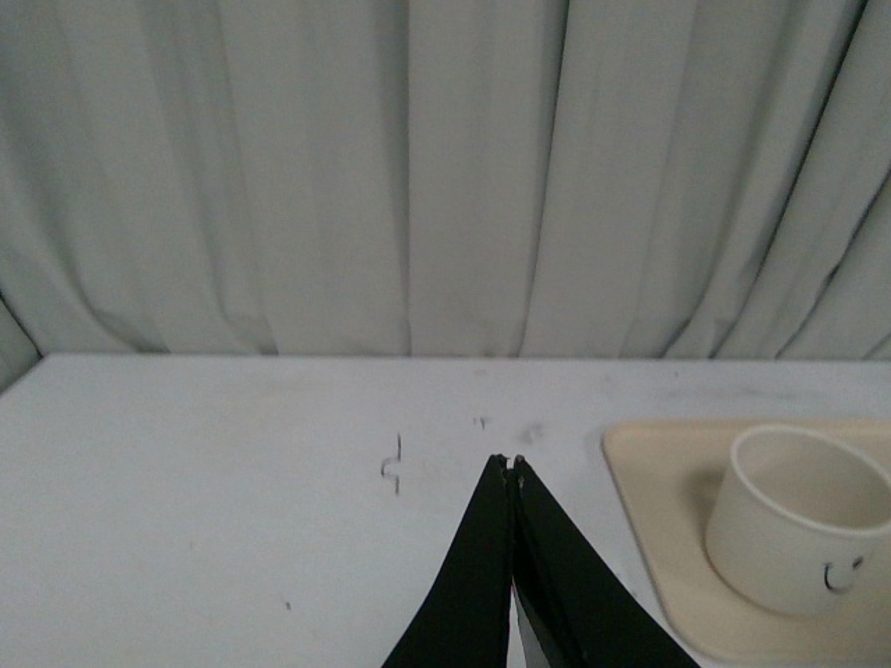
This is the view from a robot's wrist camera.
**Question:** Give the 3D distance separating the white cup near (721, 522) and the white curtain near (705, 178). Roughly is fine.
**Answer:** 12 inches

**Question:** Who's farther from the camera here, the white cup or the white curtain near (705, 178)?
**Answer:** The white curtain

